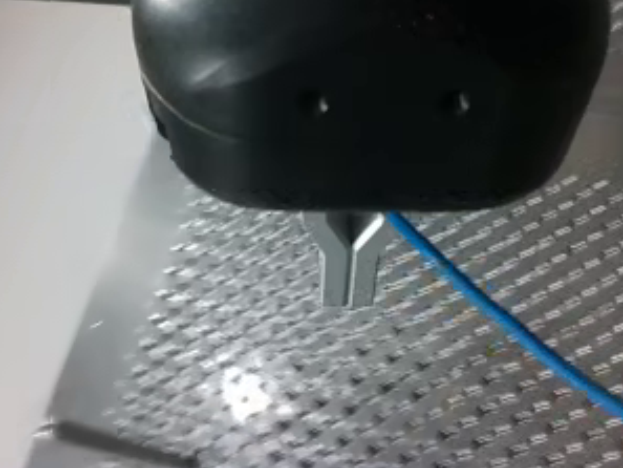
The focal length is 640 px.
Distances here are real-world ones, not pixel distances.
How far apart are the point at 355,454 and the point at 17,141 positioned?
1.307 feet

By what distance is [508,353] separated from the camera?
40.3 cm

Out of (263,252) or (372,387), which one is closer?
(372,387)

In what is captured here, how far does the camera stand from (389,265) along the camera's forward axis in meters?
0.44

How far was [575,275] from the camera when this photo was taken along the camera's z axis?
416 millimetres

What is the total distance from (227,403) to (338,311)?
9.7 centimetres

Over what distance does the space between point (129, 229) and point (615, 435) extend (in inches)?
14.33

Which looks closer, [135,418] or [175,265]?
[135,418]

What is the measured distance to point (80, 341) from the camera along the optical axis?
1.519ft

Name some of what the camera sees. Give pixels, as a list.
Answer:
- cable (523, 336)

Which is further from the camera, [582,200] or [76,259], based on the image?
[76,259]

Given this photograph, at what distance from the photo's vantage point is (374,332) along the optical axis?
1.394 feet

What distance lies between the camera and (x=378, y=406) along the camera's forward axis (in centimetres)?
40.4

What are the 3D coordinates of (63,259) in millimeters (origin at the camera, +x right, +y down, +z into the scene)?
(-194, 20, 498)

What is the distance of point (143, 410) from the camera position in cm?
43.2

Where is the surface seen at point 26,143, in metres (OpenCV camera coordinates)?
(-0.251, -0.079, 0.562)

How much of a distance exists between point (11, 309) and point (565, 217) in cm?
41.2

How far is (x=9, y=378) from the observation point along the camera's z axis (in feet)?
1.52
